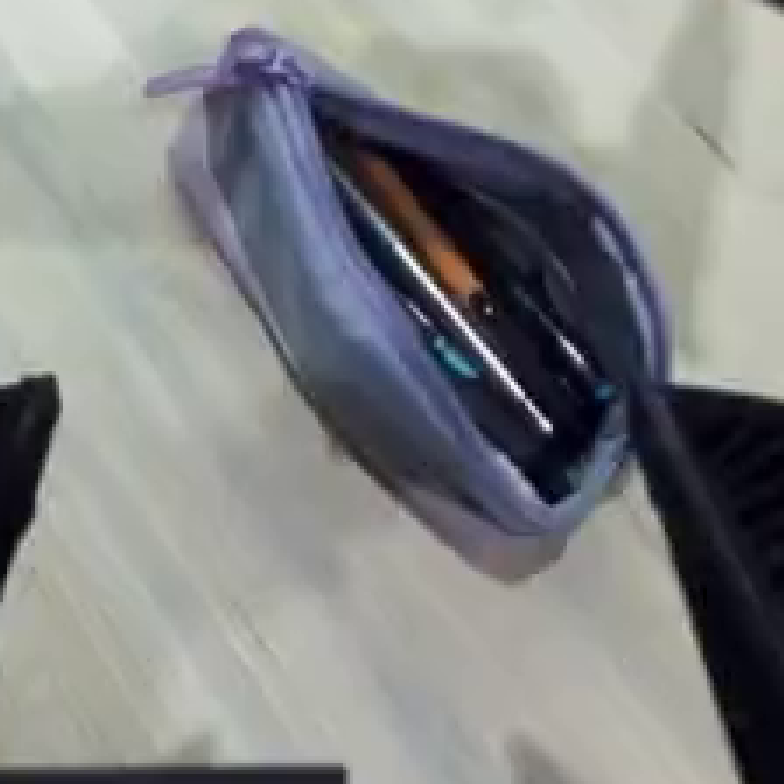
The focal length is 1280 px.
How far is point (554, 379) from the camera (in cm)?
46.9
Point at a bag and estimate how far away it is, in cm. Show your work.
Pixel: (281, 99)
Edges: (215, 63), (621, 469)
Apparent span = √((621 − 215)² + (469 − 63)²) = 574 px
True span ≈ 20.8 cm
Depth = focal length × true span ÷ apparent span = 1280 × 20.8 ÷ 574 = 46.4 cm
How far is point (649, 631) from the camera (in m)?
0.466
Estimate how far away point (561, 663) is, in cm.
46.0
